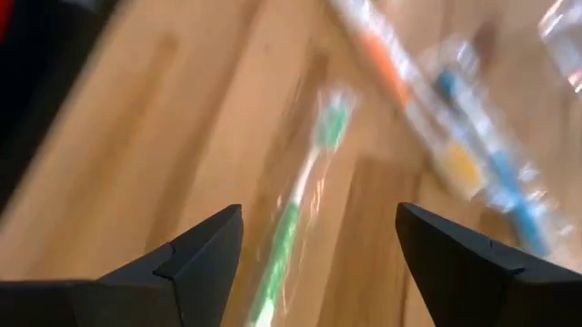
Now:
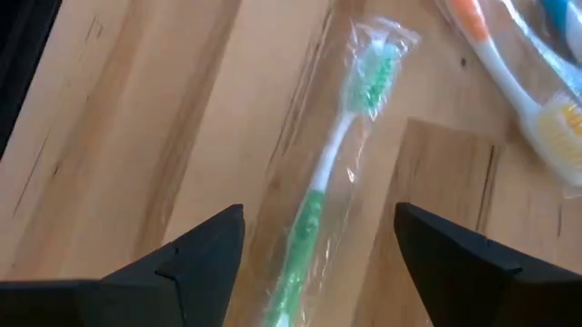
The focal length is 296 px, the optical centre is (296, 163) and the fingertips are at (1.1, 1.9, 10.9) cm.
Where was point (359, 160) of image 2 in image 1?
[323, 182]
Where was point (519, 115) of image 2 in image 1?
[431, 152]
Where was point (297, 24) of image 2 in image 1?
[278, 87]
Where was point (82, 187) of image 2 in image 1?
[102, 201]
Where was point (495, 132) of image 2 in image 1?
[415, 164]
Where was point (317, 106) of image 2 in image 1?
[293, 144]
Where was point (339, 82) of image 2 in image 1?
[309, 126]
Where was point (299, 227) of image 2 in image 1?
[281, 232]
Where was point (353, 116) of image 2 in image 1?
[319, 150]
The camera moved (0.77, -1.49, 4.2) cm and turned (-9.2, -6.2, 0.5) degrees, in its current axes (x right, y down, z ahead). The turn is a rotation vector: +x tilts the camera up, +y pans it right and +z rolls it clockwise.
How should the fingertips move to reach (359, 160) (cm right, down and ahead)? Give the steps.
In image 1: (323, 182)
Lens distortion: small
With the camera's turn undone = (323, 182) rotated by (9.2, 6.2, -0.5) degrees = (356, 134)
Disparity in y = 134 - 160 = -26 px
Pixels from centre = 134 - 163 = -29 px
Depth = (focal length * move down - pixels from centre * move ahead) / disparity = (296 * (-1.49) - (-29) * 4.2) / (-26) = (-441.04 - (-121.8)) / (-26) = -319.24 / (-26) = 12.3 cm
Right of the camera = (x - centre x) * depth / focal length = (359 - 296) * 12.3 / 296 = 2.6 cm
Down from the camera = (y - centre y) * depth / focal length = (160 - 163) * 12.3 / 296 = -0.1 cm
Offset = (right, down, depth) - fingertips = (2.6, -0.1, 12.3) - (1.1, 1.9, 10.9) = (1.5, -2.0, 1.4) cm
Is that point where the fingertips would close? no
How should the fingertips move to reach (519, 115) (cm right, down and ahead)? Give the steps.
In image 1: (431, 152)
Lens distortion: small
With the camera's turn undone = (431, 152) rotated by (9.2, 6.2, -0.5) degrees = (475, 100)
Disparity in x = 475 - 519 = -44 px
Pixels from centre = 475 - 296 = 179 px
Depth = (focal length * move right - pixels from centre * move ahead) / disparity = (296 * 0.77 - 179 * 4.2) / (-44) = (227.92 - 751.8) / (-44) = -523.88 / (-44) = 11.9 cm
Right of the camera = (x - centre x) * depth / focal length = (519 - 296) * 11.9 / 296 = 9.0 cm
Down from the camera = (y - centre y) * depth / focal length = (115 - 163) * 11.9 / 296 = -1.9 cm
Offset = (right, down, depth) - fingertips = (9.0, -1.9, 11.9) - (1.1, 1.9, 10.9) = (7.9, -3.8, 1.0) cm
Is that point where the fingertips would close? no
